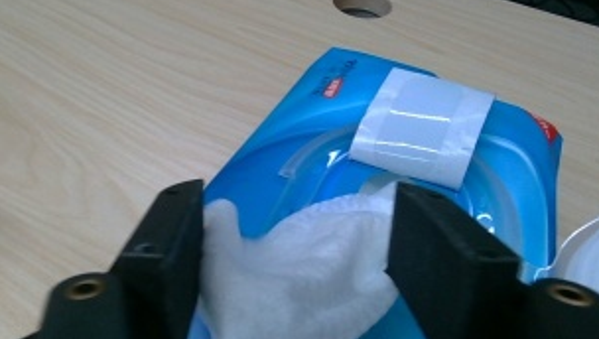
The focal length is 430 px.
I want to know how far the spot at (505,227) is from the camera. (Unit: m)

0.136 metres

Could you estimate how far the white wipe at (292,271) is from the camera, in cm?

9.6 centimetres

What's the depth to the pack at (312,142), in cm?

15.8 centimetres

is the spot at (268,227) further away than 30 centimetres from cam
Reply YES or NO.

NO

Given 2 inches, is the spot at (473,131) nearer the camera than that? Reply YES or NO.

NO

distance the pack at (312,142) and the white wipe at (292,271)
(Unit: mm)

71 millimetres

